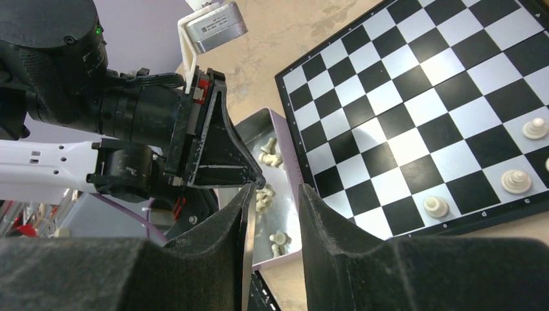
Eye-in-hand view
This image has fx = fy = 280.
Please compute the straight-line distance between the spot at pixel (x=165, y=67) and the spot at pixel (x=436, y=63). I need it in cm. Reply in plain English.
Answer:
Looks like 57.0 cm.
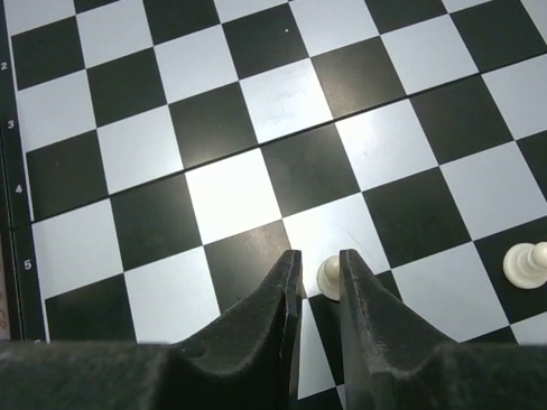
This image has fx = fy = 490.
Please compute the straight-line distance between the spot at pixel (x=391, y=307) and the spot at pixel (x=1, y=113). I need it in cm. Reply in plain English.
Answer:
Looks like 20.0 cm.
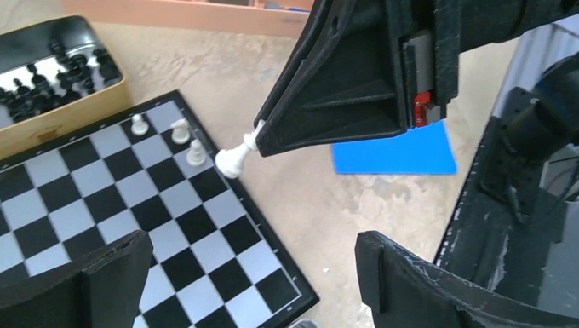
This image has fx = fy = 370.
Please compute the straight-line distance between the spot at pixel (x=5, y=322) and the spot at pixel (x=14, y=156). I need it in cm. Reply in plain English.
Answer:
Looks like 36.0 cm.
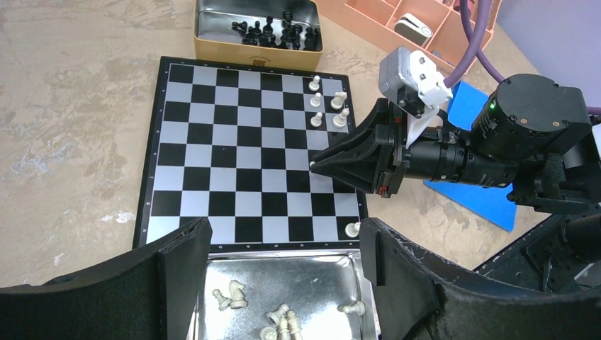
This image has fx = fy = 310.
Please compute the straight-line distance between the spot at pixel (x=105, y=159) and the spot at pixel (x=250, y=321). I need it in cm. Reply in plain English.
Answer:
Looks like 26.3 cm.
